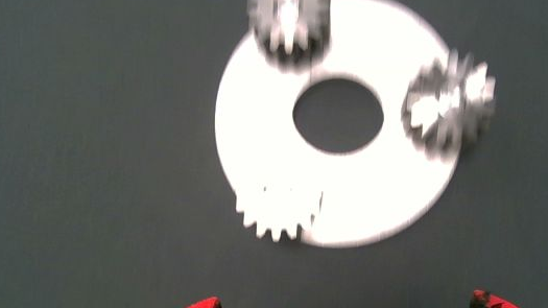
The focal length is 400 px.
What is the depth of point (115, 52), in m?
0.24
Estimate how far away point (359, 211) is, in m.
0.22
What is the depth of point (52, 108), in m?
0.23
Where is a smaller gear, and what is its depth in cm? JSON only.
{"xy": [449, 103], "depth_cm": 19.2}
